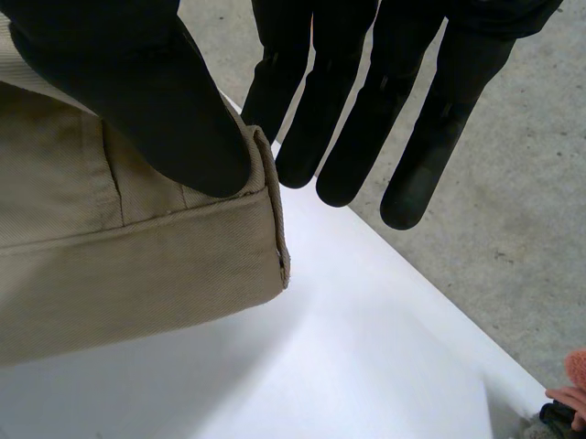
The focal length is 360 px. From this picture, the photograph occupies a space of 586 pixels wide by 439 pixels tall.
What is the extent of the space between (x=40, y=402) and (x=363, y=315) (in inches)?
10.67

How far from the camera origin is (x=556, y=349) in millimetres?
541

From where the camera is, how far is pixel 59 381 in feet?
0.50

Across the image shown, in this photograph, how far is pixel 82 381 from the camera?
15.7 cm

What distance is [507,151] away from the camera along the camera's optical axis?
1.712ft

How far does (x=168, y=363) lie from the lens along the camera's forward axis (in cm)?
18.8

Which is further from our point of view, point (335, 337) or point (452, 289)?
point (452, 289)

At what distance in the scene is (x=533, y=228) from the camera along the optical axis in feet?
1.74

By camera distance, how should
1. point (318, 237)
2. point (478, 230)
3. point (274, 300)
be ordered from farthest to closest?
point (478, 230) > point (318, 237) > point (274, 300)

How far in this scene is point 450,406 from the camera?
325 mm

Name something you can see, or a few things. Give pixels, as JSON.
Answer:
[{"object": "stitched hem", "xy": [184, 238]}]

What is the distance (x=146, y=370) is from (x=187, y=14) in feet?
2.24

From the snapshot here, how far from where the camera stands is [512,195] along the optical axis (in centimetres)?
53.0

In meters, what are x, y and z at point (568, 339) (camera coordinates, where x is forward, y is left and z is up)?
(0.534, -0.416, -0.185)

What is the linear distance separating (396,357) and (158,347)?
22.5 centimetres

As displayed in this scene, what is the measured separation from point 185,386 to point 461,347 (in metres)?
0.39

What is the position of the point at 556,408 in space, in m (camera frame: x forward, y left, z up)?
(0.325, -0.242, -0.175)

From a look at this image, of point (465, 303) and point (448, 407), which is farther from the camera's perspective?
point (465, 303)
